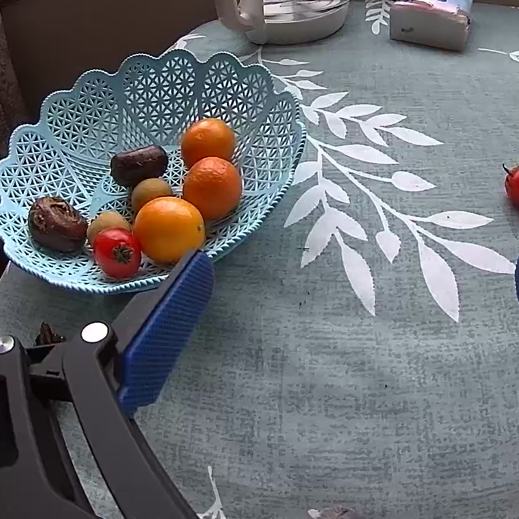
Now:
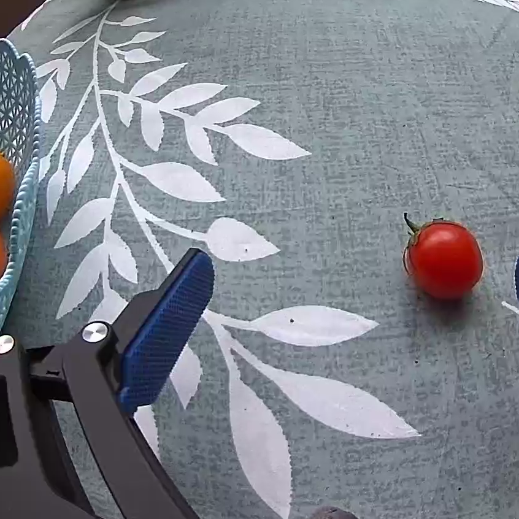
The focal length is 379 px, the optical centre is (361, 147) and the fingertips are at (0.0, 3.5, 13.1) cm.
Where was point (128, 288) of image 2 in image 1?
[343, 205]
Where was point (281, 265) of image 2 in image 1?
[438, 193]
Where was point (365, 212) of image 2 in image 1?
[479, 171]
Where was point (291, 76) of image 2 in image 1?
[422, 104]
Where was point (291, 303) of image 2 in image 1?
[446, 209]
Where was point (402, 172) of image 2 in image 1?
[495, 153]
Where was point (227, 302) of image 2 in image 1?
[411, 209]
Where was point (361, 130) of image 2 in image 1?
[469, 133]
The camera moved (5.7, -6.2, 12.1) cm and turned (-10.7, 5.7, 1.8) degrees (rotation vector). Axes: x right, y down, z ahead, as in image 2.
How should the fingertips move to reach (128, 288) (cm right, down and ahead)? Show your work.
Match in image 1: (343, 205)
Lens distortion: too large to triangulate
Depth by eye ≈ 12.0 cm
Right of the camera ≈ -9.1 cm
Down from the camera ≈ 5.5 cm
From the fingertips = (right, down, depth) − fingertips = (-9.1, 5.5, 12.0) − (0.0, 3.5, 13.1) = (-9.1, 2.0, -1.1) cm
Between the fingers? no
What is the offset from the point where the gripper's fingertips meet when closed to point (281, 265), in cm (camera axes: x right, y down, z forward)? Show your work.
Match in image 1: (438, 193)
Lens distortion: small
With the camera's turn undone = (438, 193) rotated by (10.7, -5.7, -1.8) degrees = (399, 120)
Shift in y = 120 − 265 = -145 px
Pixels from centre = 120 − 147 = -27 px
Depth = (focal length × move down − pixels from centre × move ahead) ÷ shift = (379 × (-6.2) − (-27) × 12.1) ÷ (-145) = (-2349.8 − (-326.7)) ÷ (-145) = -2023.1 ÷ (-145) = 14.0 cm
Right of the camera ≈ -3.1 cm
Down from the camera ≈ 4.6 cm
From the fingertips = (right, down, depth) − fingertips = (-3.1, 4.6, 14.0) − (0.0, 3.5, 13.1) = (-3.1, 1.1, 0.9) cm
Between the fingers? maybe
